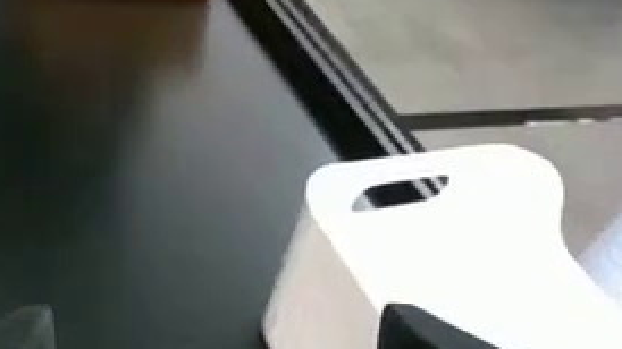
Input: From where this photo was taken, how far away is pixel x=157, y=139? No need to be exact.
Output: About 41cm
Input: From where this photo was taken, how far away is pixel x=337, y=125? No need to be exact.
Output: About 47cm
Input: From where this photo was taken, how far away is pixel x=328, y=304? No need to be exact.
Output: About 28cm
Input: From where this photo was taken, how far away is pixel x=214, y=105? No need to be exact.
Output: About 45cm
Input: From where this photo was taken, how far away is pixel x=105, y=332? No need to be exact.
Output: About 30cm
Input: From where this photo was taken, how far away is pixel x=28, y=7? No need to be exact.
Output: About 46cm
